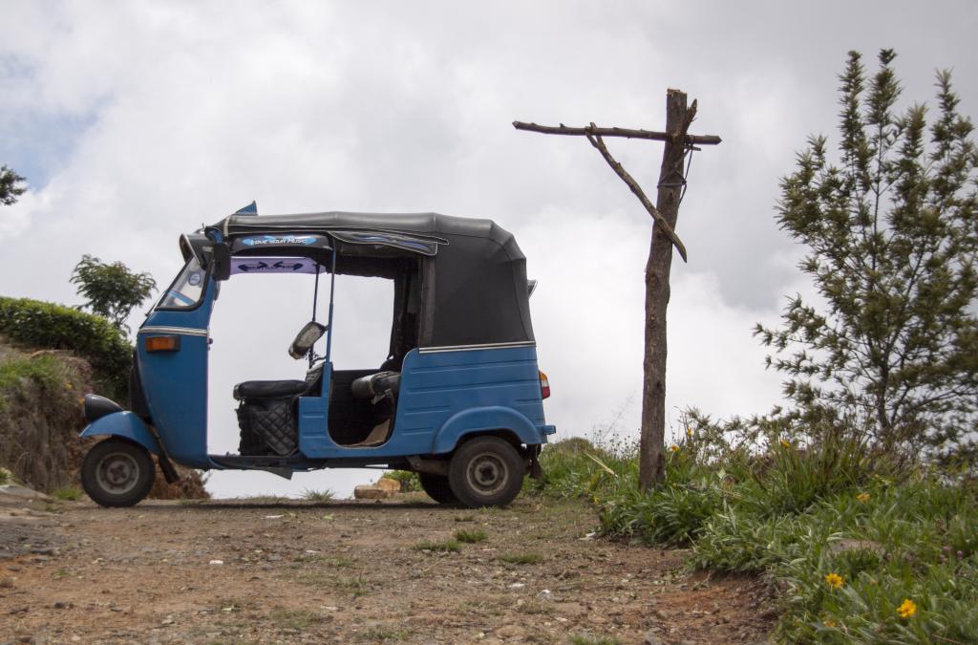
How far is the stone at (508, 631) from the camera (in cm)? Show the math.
Edges: (495, 631), (525, 631)
Real size ~ 14.1 cm
Apparent size = 525 - 495 = 30 px
Focal length ~ 1070 px
Distance from the camera = focal length * real size / apparent size = 1070 * 14.1 / 30 = 502.9 cm
